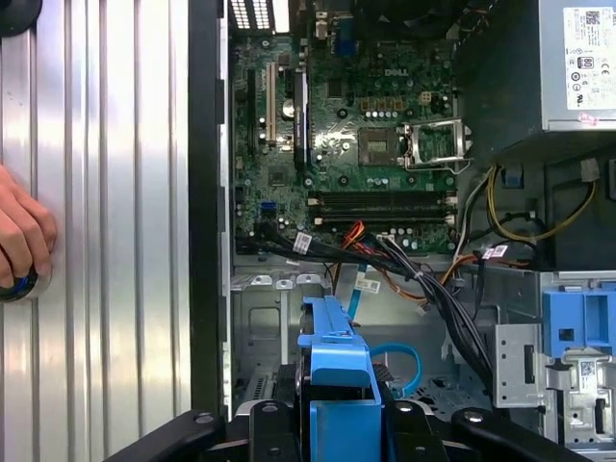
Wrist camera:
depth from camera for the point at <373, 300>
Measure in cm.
About 43.5 centimetres.

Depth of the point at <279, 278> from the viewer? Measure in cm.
It's roughly 28.6 centimetres from the lens.

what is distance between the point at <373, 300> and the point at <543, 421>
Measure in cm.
Best guess: 19.5 centimetres.

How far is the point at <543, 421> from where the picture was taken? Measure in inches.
About 10.9 inches from the camera.

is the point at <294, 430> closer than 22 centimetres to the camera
yes

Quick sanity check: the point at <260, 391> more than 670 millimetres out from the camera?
no

